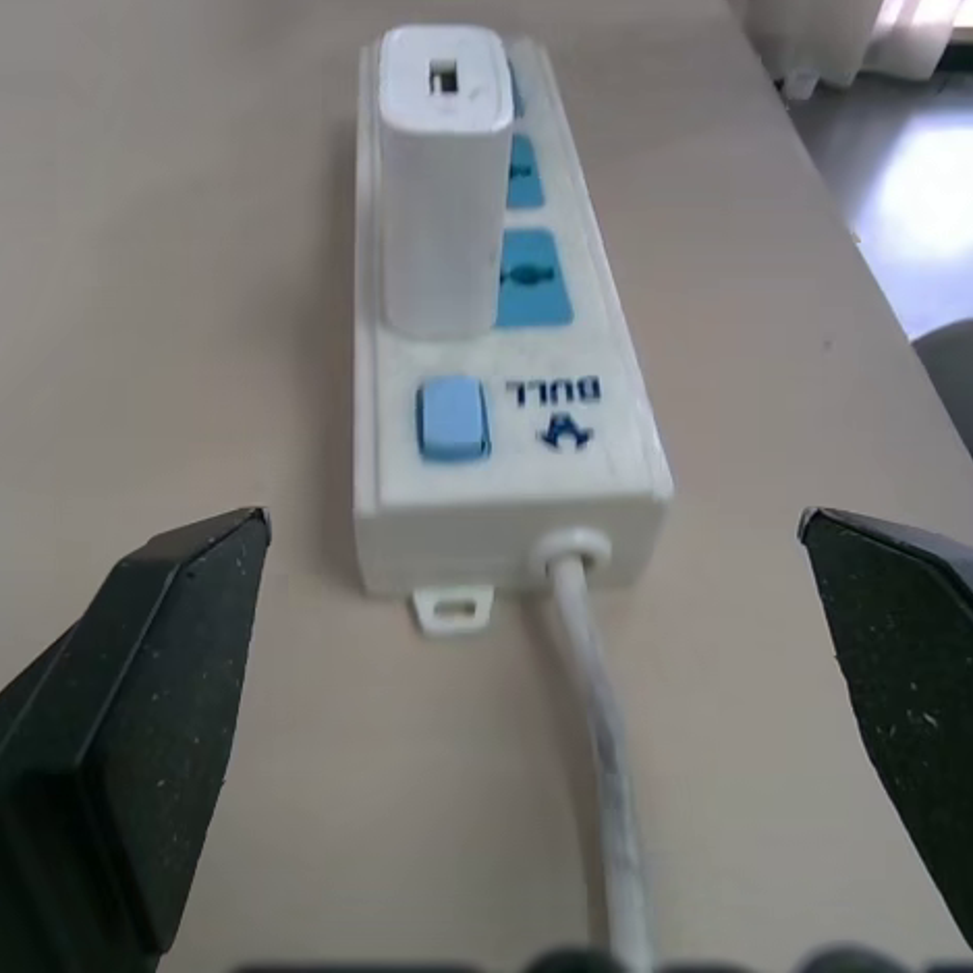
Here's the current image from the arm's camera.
width across the small white boxy charger (inches): 0.9
the small white boxy charger measured length (inches): 2.2
depth at the small white boxy charger (inches): 5.4
